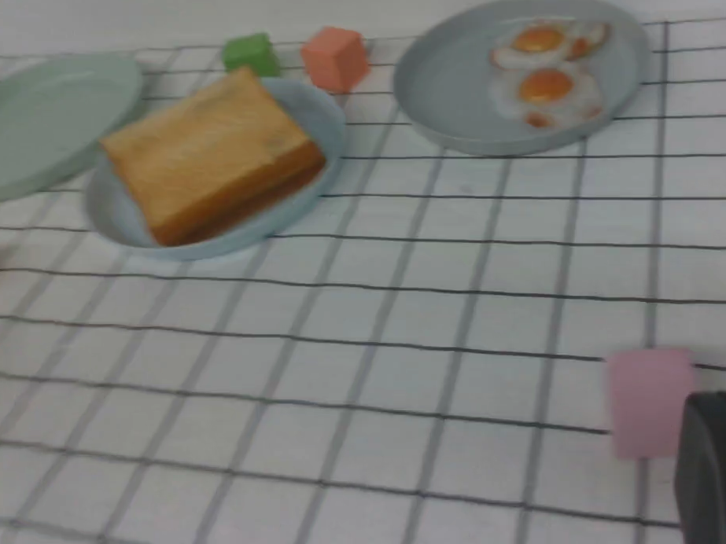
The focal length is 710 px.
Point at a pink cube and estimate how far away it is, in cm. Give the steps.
Location: (334, 57)
Endpoints: (327, 26), (342, 92)
Size in the image = √((342 − 327)² + (92 − 26)²) = 68 px
True size ≈ 5.3 cm
Distance from the camera = focal length × true size / size in the image = 710 × 5.3 / 68 = 55.3 cm
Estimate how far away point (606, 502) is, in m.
0.307
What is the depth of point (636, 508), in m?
0.303
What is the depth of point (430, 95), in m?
0.542
